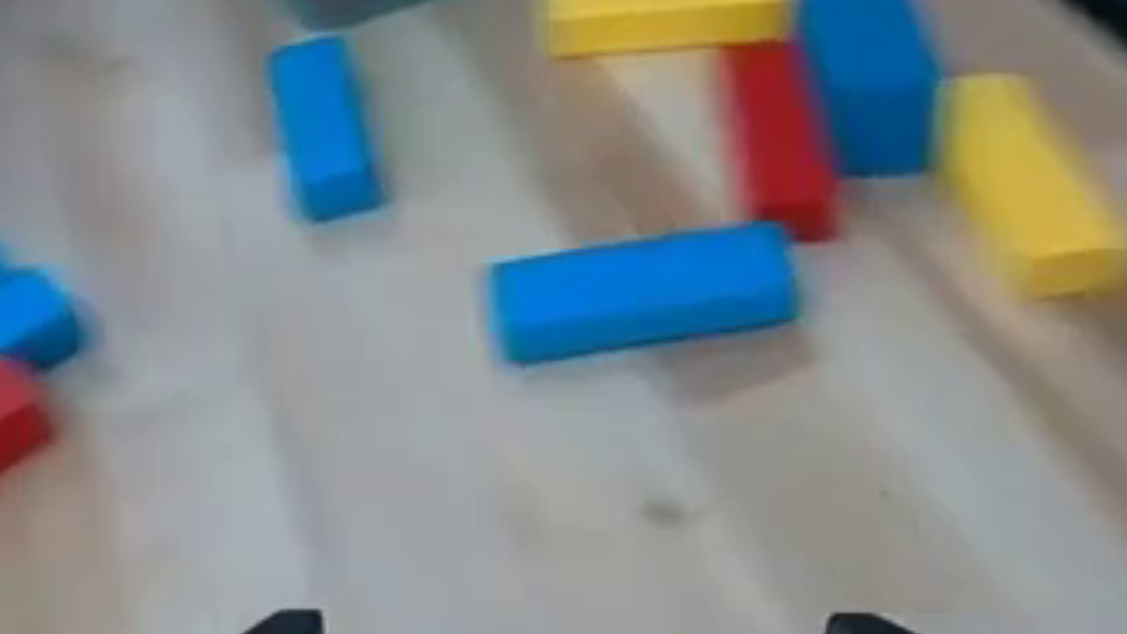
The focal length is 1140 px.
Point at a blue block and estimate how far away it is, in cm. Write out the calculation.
Location: (628, 295)
Edges: (496, 315), (790, 268)
Span in the image = √((790 − 496)² + (315 − 268)²) = 298 px
Actual span ≈ 7.3 cm
Distance from the camera = focal length × actual span / span in the image = 1140 × 7.3 / 298 = 27.9 cm
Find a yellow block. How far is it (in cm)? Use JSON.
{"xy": [1065, 250], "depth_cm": 27.0}
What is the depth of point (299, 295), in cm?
31.5
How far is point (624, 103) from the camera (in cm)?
35.2
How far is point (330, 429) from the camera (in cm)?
28.3
